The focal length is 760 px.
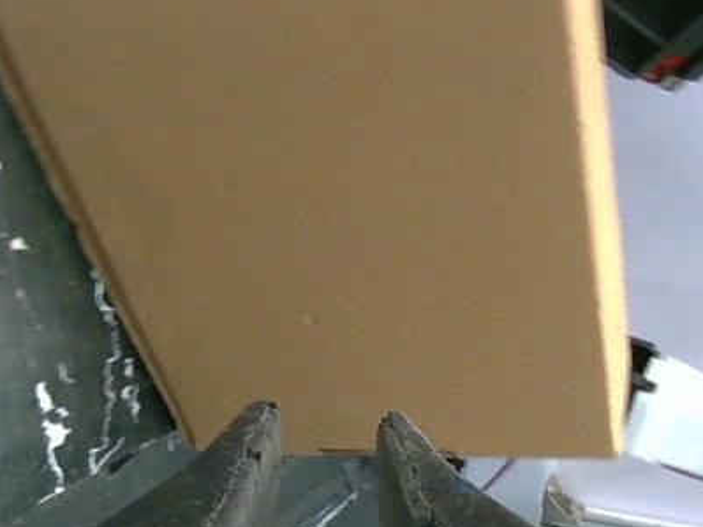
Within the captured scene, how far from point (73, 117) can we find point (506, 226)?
0.152 meters

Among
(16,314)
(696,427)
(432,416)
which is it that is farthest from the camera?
(696,427)

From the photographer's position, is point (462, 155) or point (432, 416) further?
point (432, 416)

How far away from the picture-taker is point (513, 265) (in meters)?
0.239

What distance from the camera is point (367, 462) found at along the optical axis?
19.55 inches

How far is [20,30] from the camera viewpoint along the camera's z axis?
0.255 metres

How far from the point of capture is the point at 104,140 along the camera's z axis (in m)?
0.268

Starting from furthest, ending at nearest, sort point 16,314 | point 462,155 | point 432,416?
point 16,314 > point 432,416 > point 462,155

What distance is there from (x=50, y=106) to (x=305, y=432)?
0.146 m

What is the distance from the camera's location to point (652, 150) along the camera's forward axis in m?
0.749

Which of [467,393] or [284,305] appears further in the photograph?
[284,305]

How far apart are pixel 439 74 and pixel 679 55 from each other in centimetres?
20.5

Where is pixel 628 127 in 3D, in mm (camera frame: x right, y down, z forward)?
(268, -130, 756)

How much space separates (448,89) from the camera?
0.720 feet

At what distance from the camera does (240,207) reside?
26.4 cm

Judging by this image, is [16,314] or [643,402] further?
[643,402]

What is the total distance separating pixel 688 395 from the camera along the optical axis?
48.3cm

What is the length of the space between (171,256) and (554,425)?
0.150 metres

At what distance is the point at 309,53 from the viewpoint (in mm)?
228

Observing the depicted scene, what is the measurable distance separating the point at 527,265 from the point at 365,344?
57 millimetres

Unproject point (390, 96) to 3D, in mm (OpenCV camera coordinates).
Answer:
(11, -48, 227)

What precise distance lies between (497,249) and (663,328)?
61.2cm

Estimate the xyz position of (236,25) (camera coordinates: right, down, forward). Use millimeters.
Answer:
(-34, -70, 231)
